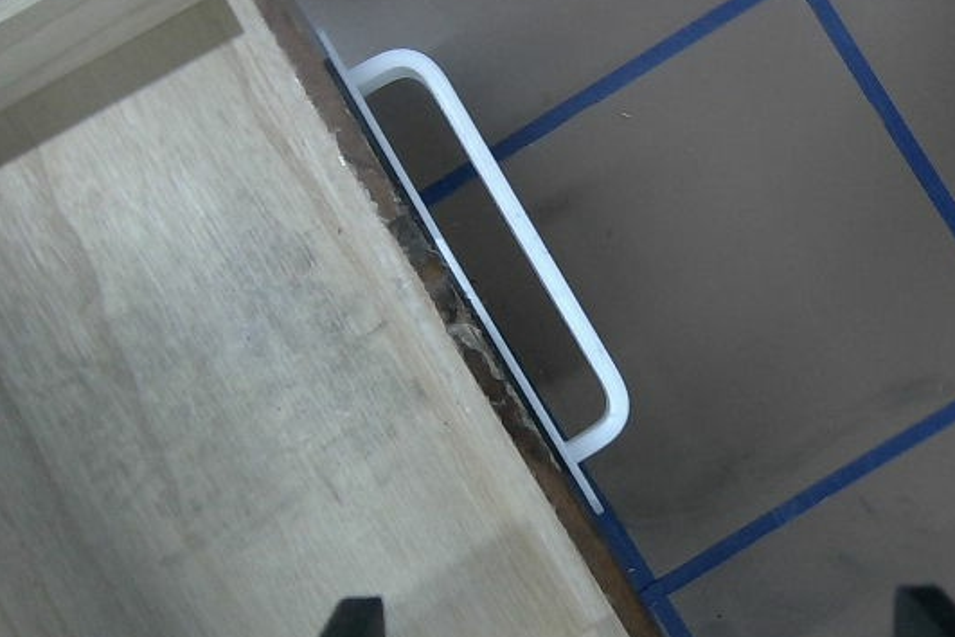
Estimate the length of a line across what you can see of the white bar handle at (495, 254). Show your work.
Physical span ~ 16.3 cm
Edges: (378, 54), (607, 444)
Apparent span = sqrt((607 - 378)**2 + (444 - 54)**2) = 452 px
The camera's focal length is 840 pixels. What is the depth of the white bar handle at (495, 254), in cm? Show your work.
Depth = focal length * physical span / apparent span = 840 * 16.3 / 452 = 30.3 cm
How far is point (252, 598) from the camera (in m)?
0.329
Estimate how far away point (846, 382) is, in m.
0.436
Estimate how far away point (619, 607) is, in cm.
27.1
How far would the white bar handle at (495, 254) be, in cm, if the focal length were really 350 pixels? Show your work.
Depth = focal length * physical span / apparent span = 350 * 16.3 / 452 = 12.6 cm
